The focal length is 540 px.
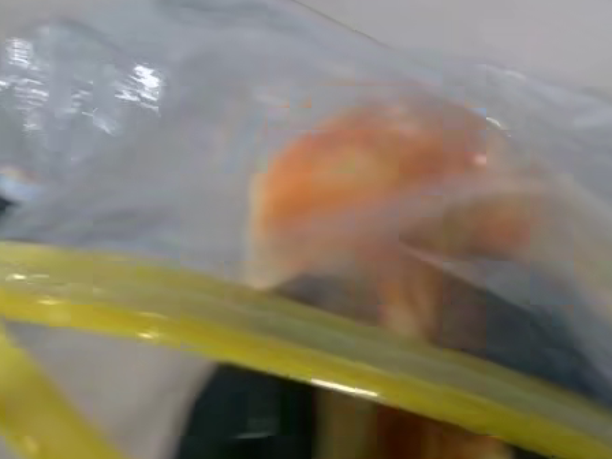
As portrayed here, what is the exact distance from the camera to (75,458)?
111 millimetres

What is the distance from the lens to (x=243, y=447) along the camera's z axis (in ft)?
0.204

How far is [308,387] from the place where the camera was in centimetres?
6.7

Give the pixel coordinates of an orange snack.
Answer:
(383,198)

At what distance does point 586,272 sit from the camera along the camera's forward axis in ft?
0.419
